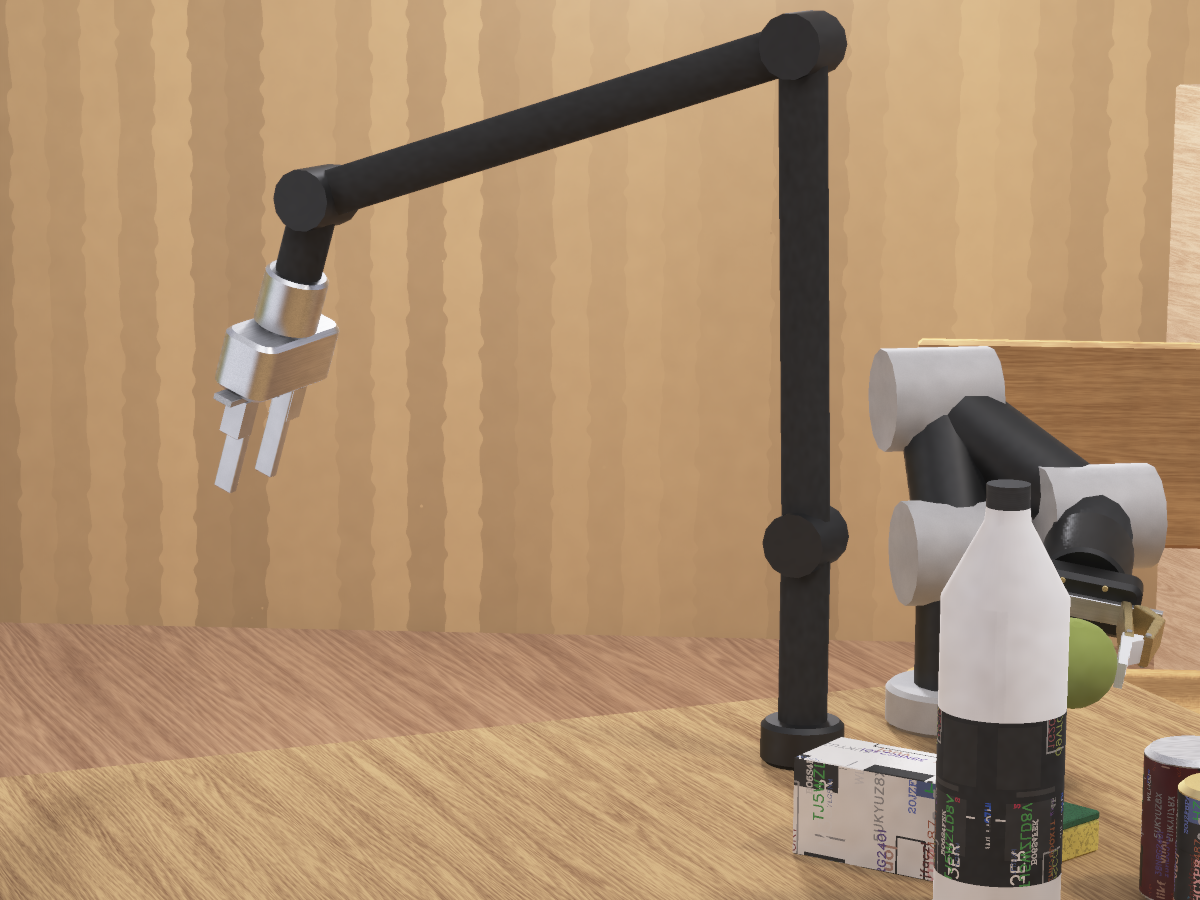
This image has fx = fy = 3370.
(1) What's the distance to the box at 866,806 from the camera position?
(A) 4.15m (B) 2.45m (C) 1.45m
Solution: B
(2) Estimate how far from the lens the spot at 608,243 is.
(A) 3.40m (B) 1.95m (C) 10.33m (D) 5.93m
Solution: D
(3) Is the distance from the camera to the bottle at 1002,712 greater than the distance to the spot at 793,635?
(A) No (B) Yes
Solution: A
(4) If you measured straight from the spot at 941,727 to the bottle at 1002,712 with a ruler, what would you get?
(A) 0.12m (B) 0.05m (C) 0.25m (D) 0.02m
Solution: B
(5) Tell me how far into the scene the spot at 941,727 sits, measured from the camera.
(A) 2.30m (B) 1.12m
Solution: A
